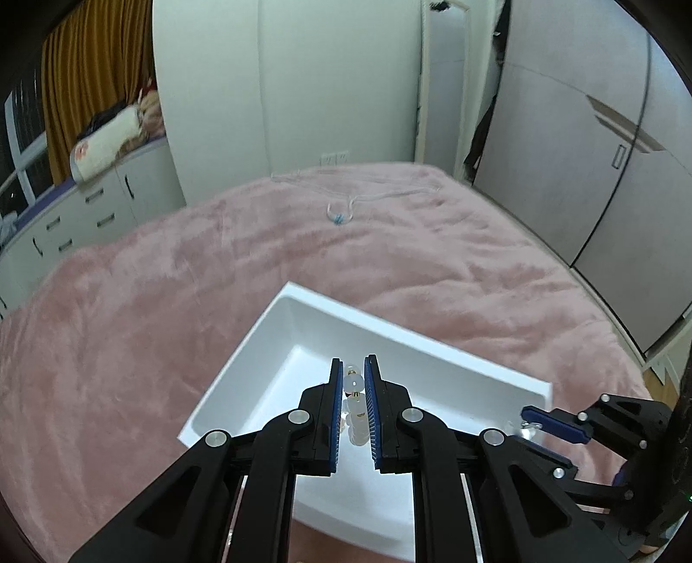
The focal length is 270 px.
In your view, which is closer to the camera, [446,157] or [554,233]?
[554,233]

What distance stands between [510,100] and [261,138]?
4.779 feet

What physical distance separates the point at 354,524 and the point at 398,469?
5.13 inches

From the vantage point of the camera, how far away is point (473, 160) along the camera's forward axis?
1.54 meters

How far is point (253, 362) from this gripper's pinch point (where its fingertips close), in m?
0.15

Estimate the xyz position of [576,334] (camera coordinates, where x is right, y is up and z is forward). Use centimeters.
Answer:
(36.6, -5.7, 30.8)

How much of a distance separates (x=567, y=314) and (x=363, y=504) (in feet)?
1.37

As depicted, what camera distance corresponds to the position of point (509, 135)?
47.04 inches

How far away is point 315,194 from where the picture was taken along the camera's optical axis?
1.701 feet

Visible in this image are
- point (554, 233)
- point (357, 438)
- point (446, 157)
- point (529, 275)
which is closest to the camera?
point (357, 438)

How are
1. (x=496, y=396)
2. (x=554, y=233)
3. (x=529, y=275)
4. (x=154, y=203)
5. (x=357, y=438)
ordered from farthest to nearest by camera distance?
(x=554, y=233), (x=154, y=203), (x=529, y=275), (x=496, y=396), (x=357, y=438)

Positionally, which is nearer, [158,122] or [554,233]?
[158,122]

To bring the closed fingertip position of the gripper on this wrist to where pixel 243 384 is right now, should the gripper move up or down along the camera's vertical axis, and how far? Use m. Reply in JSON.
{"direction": "down", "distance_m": 0.048}

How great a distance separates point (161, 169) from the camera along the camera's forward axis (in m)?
0.96

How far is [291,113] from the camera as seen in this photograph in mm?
896

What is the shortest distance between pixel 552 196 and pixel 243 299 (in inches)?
64.99

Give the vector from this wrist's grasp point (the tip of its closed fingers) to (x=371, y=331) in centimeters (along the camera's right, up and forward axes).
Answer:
(2.1, 0.5, 10.7)

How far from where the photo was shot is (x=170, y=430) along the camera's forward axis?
234 millimetres

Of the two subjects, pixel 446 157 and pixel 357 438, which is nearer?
pixel 357 438

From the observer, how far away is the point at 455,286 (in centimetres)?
38.6

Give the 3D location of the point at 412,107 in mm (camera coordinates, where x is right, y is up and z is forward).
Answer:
(340, 1020, 1121)

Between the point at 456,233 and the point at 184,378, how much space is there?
0.51 metres

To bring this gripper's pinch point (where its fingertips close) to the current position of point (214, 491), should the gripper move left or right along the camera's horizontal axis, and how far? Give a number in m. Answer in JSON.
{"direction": "left", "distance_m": 0.034}

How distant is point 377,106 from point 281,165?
1.845 ft

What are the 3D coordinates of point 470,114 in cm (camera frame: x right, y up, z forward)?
(78.3, 118.3, 127.5)

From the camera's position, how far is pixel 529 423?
148 millimetres

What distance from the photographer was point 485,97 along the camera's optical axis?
1.19 meters
